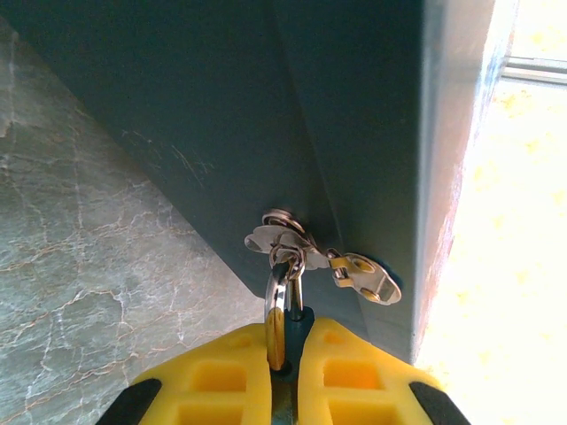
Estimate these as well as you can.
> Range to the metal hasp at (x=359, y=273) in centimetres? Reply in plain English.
The metal hasp at (x=359, y=273) is at a depth of 7.8 cm.
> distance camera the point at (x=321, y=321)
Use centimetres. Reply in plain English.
The point at (x=321, y=321) appears at a camera distance of 8.7 cm.
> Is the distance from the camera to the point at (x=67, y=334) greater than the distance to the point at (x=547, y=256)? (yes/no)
no
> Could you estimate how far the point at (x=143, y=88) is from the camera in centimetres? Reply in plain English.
The camera sees the point at (x=143, y=88) at a depth of 6.5 cm.
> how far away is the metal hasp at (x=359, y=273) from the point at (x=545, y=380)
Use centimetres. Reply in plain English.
Measured point to point, the point at (x=545, y=380) and the metal hasp at (x=359, y=273) are 61.1 cm apart.
